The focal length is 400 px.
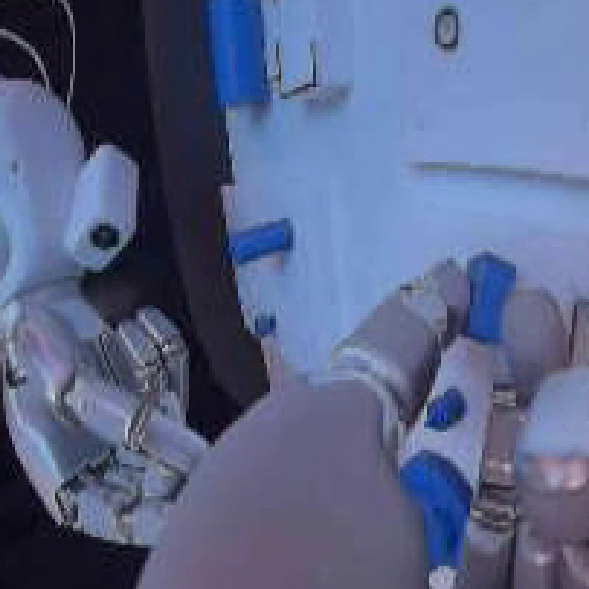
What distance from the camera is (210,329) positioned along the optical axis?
540 millimetres

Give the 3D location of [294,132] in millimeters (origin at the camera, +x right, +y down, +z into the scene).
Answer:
(-3, -80, 247)

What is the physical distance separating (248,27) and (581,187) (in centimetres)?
21.6

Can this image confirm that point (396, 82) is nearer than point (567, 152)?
No

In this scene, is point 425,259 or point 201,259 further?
point 201,259

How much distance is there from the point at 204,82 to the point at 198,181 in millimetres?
92

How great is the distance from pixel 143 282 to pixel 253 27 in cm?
44.3

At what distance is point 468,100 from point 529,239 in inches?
1.80

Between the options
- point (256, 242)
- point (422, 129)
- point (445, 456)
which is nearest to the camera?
point (422, 129)

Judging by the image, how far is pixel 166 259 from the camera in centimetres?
61.8

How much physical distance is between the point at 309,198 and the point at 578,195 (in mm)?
154

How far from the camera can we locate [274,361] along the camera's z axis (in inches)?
13.42

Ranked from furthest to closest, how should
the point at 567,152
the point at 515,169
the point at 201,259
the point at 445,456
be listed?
the point at 201,259, the point at 445,456, the point at 515,169, the point at 567,152

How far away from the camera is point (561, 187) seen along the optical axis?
0.350 feet

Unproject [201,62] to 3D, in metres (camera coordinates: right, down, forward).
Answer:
(-0.097, -0.179, 0.377)

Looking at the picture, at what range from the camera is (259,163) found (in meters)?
0.296

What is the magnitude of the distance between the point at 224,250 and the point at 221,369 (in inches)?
6.71

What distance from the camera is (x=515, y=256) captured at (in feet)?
0.414

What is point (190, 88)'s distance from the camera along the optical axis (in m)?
0.420

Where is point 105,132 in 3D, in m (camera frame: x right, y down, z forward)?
(-0.282, -0.197, 0.569)

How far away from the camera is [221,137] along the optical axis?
357mm

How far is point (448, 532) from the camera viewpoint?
0.567 ft

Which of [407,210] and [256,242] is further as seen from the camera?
[256,242]
